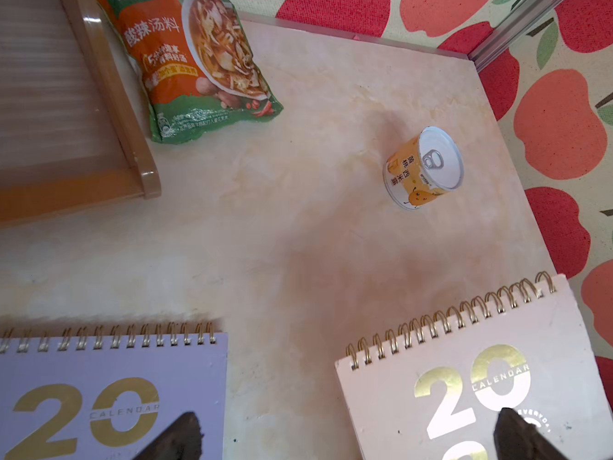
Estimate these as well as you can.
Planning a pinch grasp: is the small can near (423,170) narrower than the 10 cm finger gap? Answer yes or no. Yes.
